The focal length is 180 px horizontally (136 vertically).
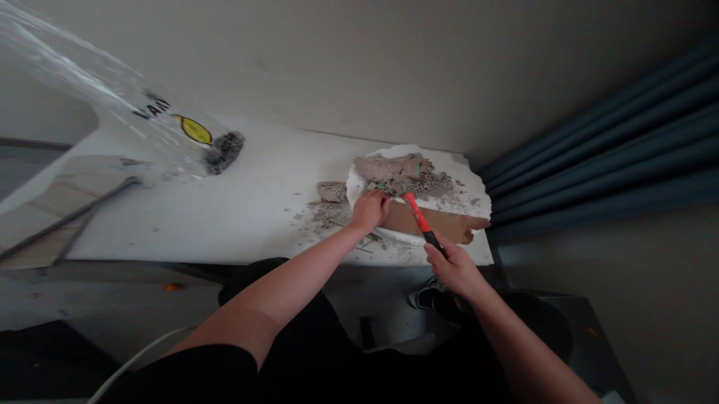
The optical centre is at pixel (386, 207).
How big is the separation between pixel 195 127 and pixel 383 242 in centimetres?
61.9

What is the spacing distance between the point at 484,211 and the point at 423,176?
222mm

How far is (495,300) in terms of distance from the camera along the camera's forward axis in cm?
24.6

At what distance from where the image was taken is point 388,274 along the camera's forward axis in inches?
32.78

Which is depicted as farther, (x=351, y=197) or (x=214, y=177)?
(x=214, y=177)

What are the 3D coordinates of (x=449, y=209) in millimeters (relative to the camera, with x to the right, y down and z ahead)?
(177, 6, 494)

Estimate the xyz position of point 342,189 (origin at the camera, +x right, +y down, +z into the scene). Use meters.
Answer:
(-0.135, -0.075, 0.543)

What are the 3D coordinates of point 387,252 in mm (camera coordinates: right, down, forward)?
(4, 170, 502)

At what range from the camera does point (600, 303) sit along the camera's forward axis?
0.576 meters

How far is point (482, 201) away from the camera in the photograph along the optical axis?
53.4 cm

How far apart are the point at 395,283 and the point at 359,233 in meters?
0.630

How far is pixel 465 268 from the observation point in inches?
10.57

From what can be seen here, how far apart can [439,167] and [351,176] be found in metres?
0.283

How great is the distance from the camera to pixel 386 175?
472mm

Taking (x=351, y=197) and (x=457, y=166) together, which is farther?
(x=457, y=166)

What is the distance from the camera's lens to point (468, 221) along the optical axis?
0.436m

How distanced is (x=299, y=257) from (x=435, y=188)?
40.9 centimetres

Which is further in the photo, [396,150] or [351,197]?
[396,150]

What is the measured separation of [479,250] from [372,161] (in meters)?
0.497

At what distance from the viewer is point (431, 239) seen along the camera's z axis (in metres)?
0.317

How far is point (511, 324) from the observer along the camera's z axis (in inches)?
9.15
